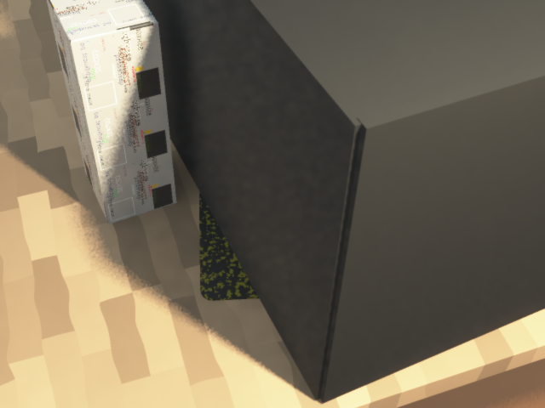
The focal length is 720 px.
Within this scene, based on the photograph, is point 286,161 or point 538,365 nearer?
point 286,161

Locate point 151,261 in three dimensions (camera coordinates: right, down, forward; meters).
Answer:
(-0.105, 0.050, 0.618)

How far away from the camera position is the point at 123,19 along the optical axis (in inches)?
20.76

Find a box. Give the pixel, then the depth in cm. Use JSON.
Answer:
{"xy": [117, 101], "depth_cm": 55.8}

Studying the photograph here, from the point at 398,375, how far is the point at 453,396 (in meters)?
1.024

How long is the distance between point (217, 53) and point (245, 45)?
0.200 feet

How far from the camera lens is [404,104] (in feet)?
1.145

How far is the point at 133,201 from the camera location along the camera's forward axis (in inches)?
25.19

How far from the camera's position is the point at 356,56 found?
1.236ft

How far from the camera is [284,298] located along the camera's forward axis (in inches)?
20.66

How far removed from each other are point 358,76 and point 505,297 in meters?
0.258

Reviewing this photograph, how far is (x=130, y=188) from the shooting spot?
0.627m

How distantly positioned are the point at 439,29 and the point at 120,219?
1.176ft

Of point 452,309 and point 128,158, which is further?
point 128,158

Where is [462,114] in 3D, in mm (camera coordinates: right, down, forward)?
(96, -45, 360)

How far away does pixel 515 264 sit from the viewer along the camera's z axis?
20.02 inches

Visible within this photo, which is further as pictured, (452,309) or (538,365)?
(538,365)

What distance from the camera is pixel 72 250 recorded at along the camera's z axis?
24.57 inches
